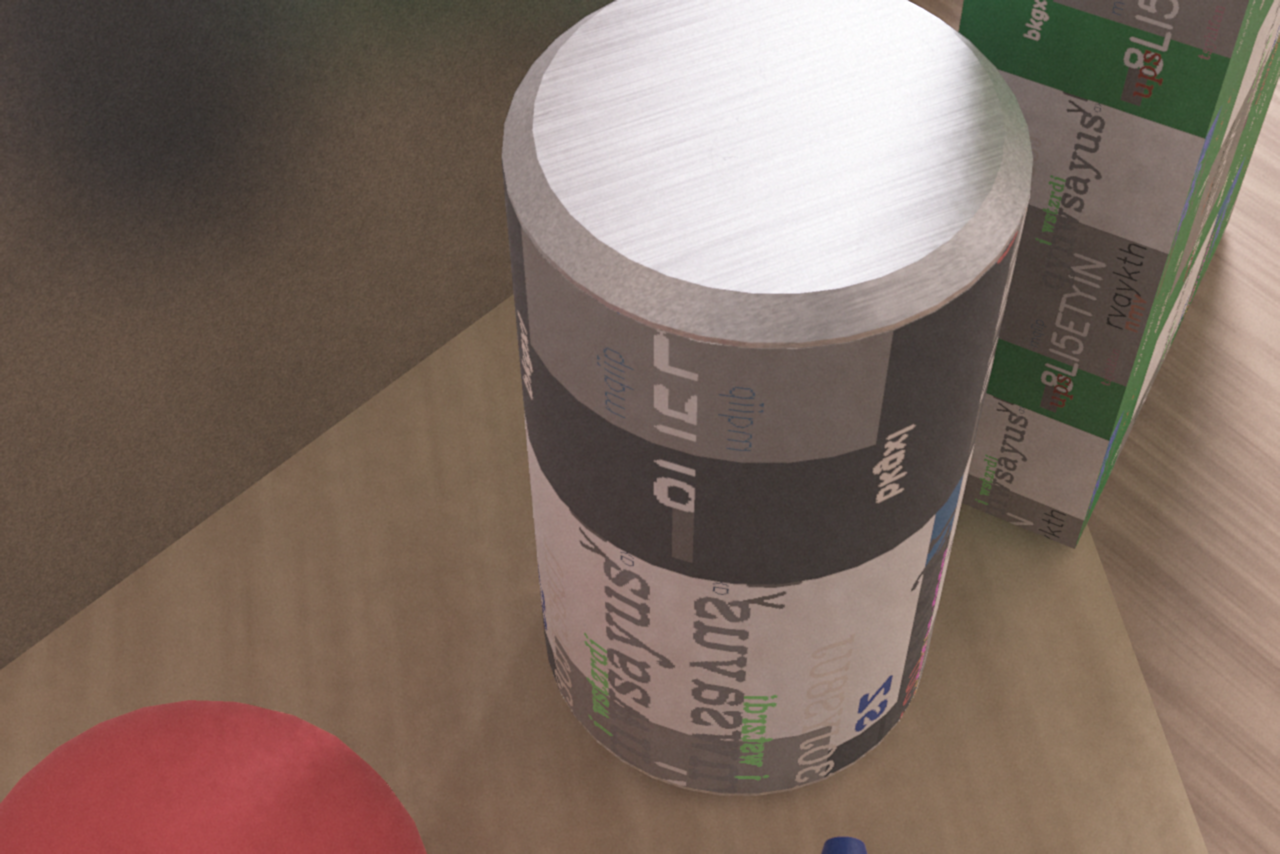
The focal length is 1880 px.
How far are the can at (754, 365) and point (817, 497) from each other in inches? Leave out the unit.
=> 1.1
How far are point (143, 219) and point (236, 303) from each other in inches? Leave out the unit.
=> 1.2
How far are point (727, 29) and point (969, 359) from each other in inches? Leave out the unit.
=> 2.1
